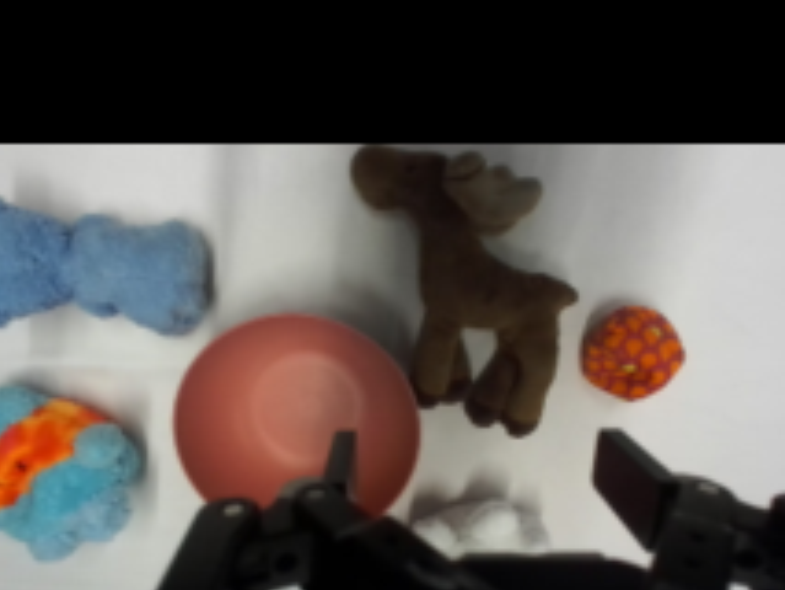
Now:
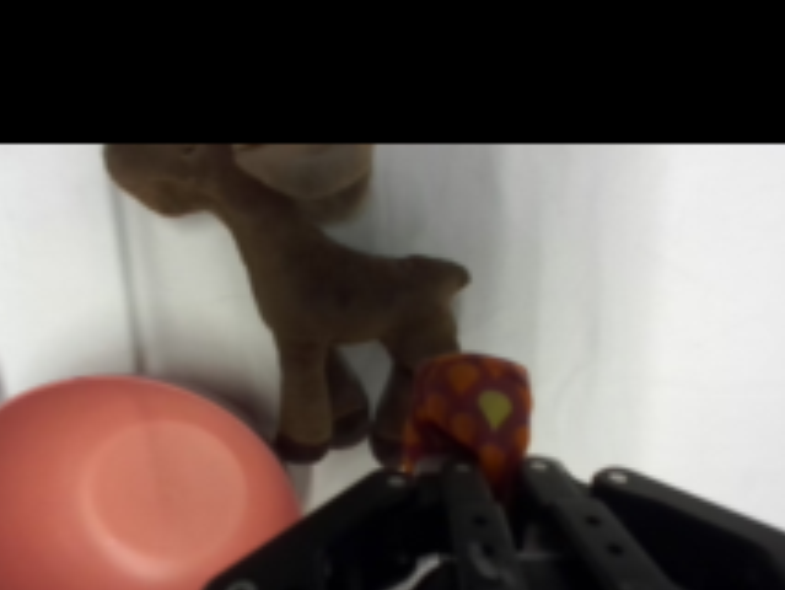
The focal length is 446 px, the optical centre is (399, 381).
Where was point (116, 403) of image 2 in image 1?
[301, 332]
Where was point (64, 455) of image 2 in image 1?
[252, 360]
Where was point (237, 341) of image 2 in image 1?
[390, 305]
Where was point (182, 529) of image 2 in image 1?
[313, 433]
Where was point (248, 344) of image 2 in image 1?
[397, 310]
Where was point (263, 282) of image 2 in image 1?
[436, 272]
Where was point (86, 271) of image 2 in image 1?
[299, 231]
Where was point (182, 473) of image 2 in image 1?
[324, 393]
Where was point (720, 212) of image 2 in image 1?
[781, 288]
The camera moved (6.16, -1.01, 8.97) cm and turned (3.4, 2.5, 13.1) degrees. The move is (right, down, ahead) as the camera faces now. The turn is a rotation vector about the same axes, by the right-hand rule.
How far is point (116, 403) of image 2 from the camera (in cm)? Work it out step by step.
Same point in image 1: (301, 332)
Lens distortion: small
Corrected for the turn = (301, 332) rotated by (-3.4, -2.5, -13.1) degrees = (275, 384)
Shift in x = 275 - 116 = 159 px
Pixels from centre = 275 - 399 = -124 px
Depth = (focal length · move right - pixels from centre · move ahead) / shift = (446 · 6.16 - (-124) · 8.97) / 159 = (2747.36 - (-1112.28)) / 159 = 3859.64 / 159 = 24.3 cm
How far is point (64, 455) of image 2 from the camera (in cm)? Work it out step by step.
Same point in image 1: (252, 360)
Lens distortion: small
Corrected for the turn = (252, 360) rotated by (-3.4, -2.5, -13.1) degrees = (232, 423)
Shift in x = 232 - 64 = 168 px
Pixels from centre = 232 - 399 = -167 px
Depth = (focal length · move right - pixels from centre · move ahead) / shift = (446 · 6.16 - (-167) · 8.97) / 168 = (2747.36 - (-1497.99)) / 168 = 4245.35 / 168 = 25.3 cm
